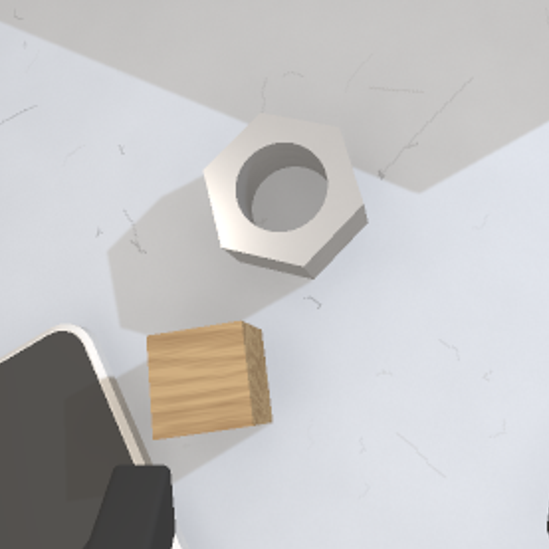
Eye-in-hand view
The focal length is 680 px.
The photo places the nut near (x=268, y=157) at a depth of 18.8 cm.
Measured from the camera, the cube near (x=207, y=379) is 16.9 cm away.
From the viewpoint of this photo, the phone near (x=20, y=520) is 18.8 cm away.
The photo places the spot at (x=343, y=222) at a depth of 17.3 cm.
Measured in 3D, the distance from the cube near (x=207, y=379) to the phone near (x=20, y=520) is 6.5 cm.
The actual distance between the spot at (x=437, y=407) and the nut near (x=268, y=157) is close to 8.0 cm.
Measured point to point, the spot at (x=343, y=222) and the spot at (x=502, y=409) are 6.2 cm apart.
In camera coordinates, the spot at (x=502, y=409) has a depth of 17.8 cm.
